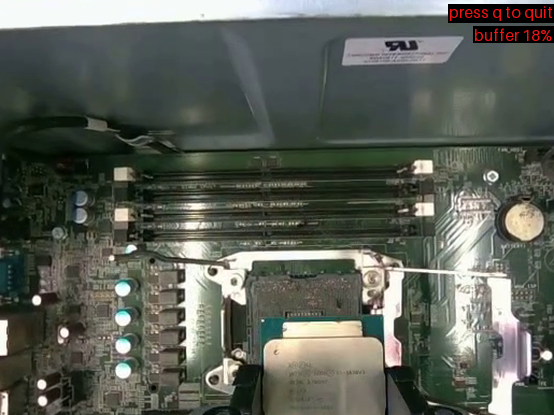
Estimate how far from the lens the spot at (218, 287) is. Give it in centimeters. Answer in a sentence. The range from the camera to the spot at (218, 287) is 22.3 cm.
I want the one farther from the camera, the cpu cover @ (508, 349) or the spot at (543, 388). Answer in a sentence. Given the cpu cover @ (508, 349) and the spot at (543, 388), the farther one from the lens is the spot at (543, 388).
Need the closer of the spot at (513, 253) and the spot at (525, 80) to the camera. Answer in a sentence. In the depth comparison of the spot at (513, 253) and the spot at (525, 80), the closer one is the spot at (525, 80).
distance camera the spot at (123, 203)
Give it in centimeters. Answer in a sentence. The scene depth at the spot at (123, 203) is 21.4 cm.
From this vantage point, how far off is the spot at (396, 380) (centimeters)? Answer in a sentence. The distance between the camera and the spot at (396, 380) comes out to 13.6 cm.
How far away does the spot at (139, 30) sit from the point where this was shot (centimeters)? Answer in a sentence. The z-distance from the camera to the spot at (139, 30) is 8.2 cm.
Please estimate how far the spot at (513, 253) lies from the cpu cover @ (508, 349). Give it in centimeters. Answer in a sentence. The distance from the spot at (513, 253) to the cpu cover @ (508, 349) is 6.8 cm.
